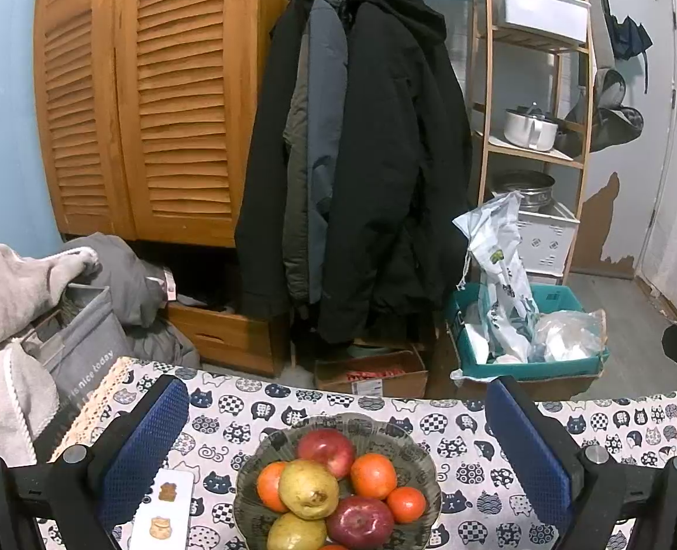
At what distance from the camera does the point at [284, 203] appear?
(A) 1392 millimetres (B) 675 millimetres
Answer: B
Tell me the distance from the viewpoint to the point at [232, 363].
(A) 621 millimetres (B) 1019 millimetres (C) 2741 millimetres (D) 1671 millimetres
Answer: B
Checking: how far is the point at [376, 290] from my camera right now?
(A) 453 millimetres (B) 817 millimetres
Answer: B
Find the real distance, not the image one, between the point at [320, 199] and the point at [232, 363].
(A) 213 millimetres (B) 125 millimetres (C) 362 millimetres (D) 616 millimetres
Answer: D
